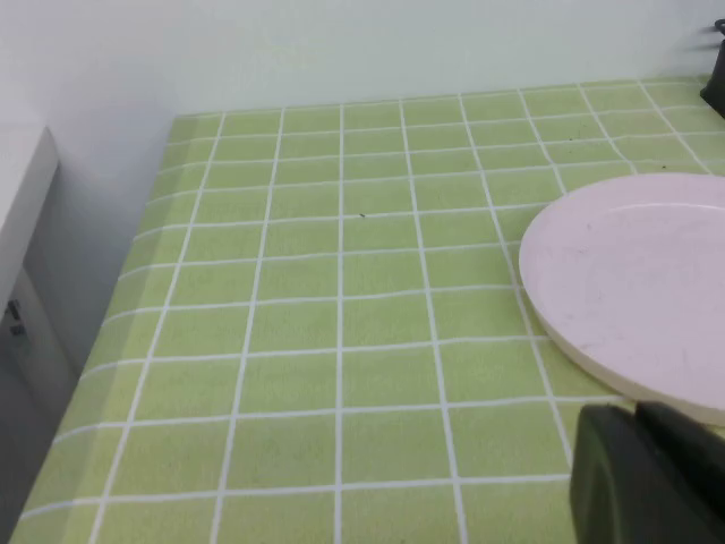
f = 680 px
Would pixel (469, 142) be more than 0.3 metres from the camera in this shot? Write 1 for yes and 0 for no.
1
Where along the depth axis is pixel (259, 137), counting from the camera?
around 0.537 metres
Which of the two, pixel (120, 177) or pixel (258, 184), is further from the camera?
pixel (120, 177)
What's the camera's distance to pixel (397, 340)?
around 0.354 metres
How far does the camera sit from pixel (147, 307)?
around 0.385 metres
